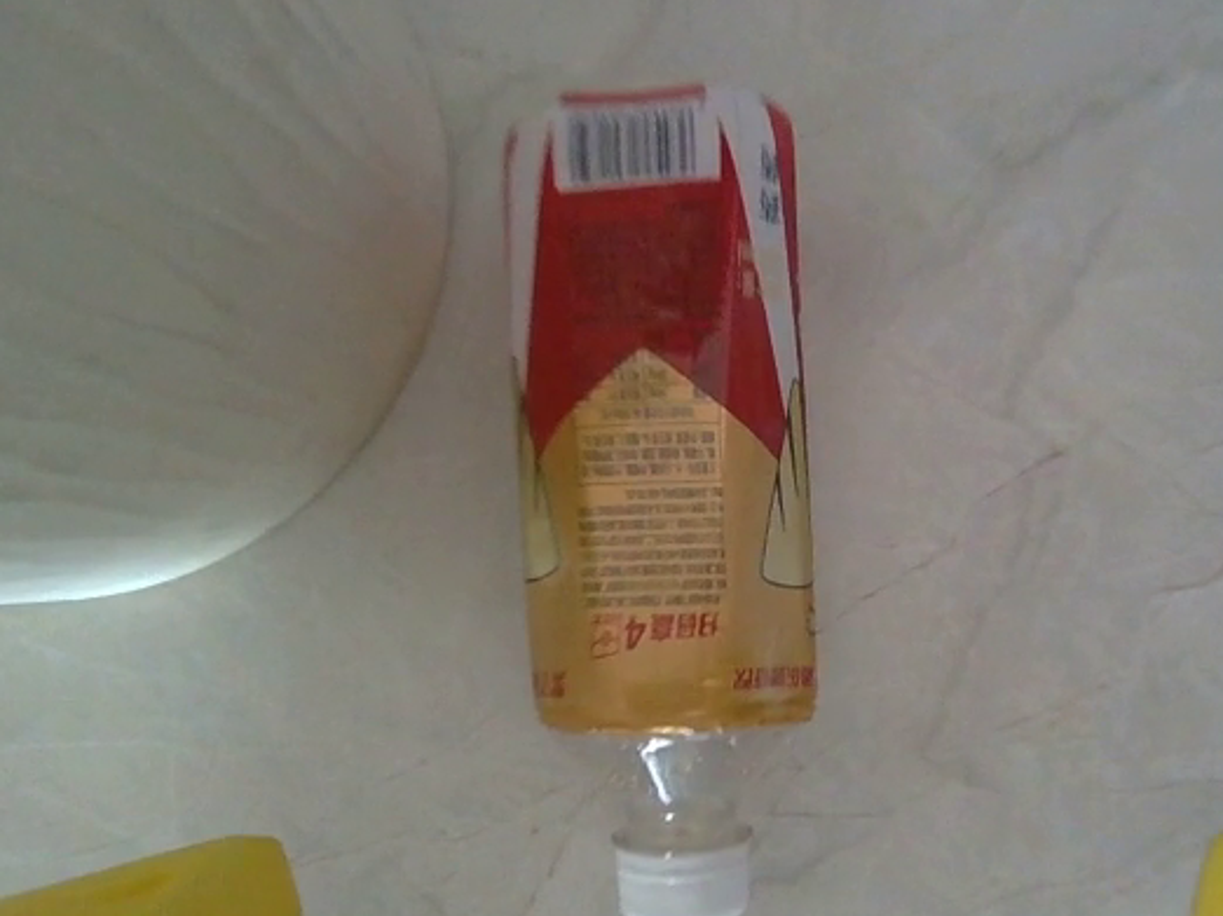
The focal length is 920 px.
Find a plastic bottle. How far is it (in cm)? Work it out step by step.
Location: (668, 420)
Edges: (524, 515), (810, 502)
Size in the image = √((810 - 524)² + (515 - 502)²) = 286 px
Physical size ≈ 6.2 cm
Distance = focal length × physical size / size in the image = 920 × 6.2 / 286 = 19.9 cm
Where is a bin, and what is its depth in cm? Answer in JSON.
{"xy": [190, 279], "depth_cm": 15.9}
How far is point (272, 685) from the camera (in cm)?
25.3
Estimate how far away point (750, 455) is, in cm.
18.8
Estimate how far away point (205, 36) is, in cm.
14.1
